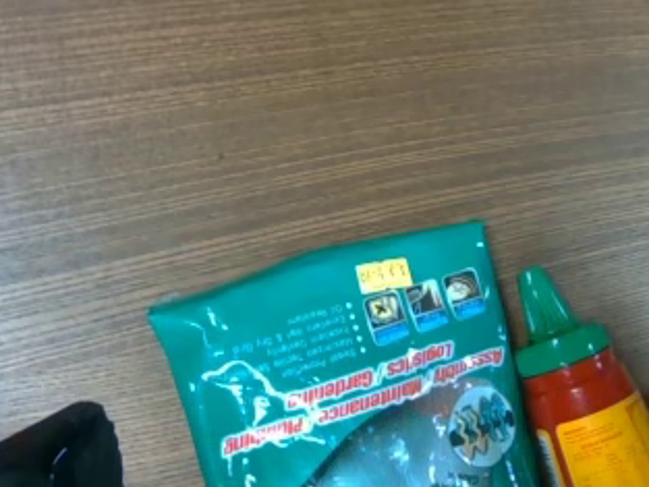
- the surface at [359, 133] z-depth: 0.30 m.
- direct distance the surface at [567, 233]–the surface at [486, 3]: 0.12 m.
- distance camera to the surface at [117, 473]: 0.11 m.
- the surface at [486, 3] camera distance: 0.32 m.
- real distance the surface at [185, 390] to the surface at [117, 473]: 0.16 m.
- depth reading for the surface at [44, 11]: 0.29 m.
- the surface at [231, 86] ↔ the surface at [359, 133] distance: 0.06 m.
- depth to the surface at [567, 233]: 0.31 m.
